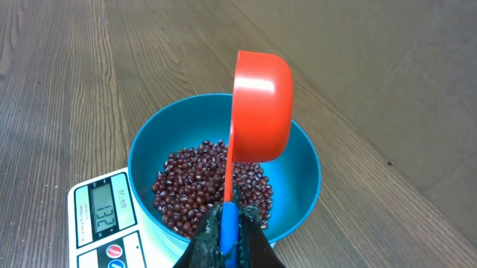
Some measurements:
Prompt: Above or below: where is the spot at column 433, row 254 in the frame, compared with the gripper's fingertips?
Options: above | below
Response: below

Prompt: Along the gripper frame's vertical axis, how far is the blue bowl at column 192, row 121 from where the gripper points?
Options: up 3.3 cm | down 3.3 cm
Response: down 3.3 cm

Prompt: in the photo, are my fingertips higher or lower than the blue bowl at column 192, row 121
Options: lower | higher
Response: lower

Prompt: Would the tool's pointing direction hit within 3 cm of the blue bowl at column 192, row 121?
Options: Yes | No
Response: No

